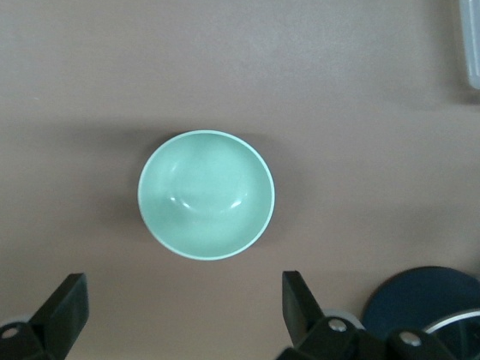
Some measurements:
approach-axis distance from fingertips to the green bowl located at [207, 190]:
8 in
